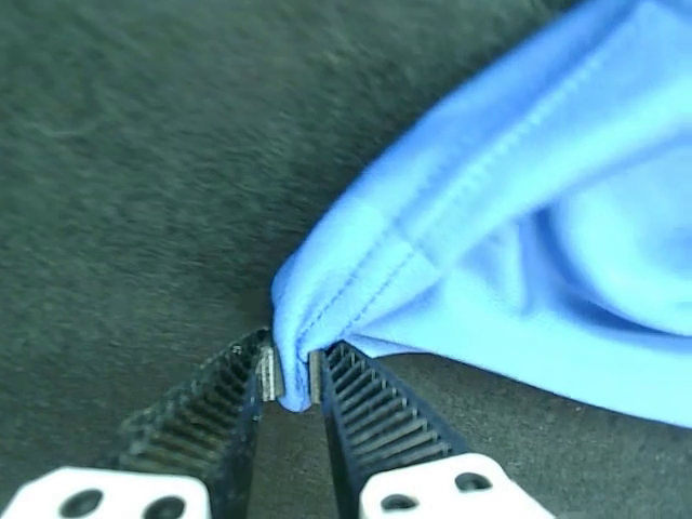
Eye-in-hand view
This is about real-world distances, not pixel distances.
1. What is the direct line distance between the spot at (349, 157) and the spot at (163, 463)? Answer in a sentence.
The spot at (163, 463) lies at a distance from the spot at (349, 157) of about 3.9 inches.
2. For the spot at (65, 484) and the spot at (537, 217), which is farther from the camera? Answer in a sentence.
For the spot at (65, 484) versus the spot at (537, 217), the deeper object is the spot at (537, 217).
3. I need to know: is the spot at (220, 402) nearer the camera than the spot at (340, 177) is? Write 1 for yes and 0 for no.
1
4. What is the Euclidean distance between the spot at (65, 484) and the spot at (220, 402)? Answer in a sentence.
A string stretched from the spot at (65, 484) to the spot at (220, 402) would measure 1.2 inches.
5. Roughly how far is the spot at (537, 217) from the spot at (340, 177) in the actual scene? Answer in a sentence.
From the spot at (537, 217) to the spot at (340, 177) it is 2.3 inches.
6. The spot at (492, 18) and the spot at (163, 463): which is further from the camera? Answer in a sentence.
Between the spot at (492, 18) and the spot at (163, 463), the greater distance from the camera belongs to the spot at (492, 18).
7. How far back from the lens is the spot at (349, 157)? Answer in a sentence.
From where the picture was taken, the spot at (349, 157) is about 5.8 inches away.
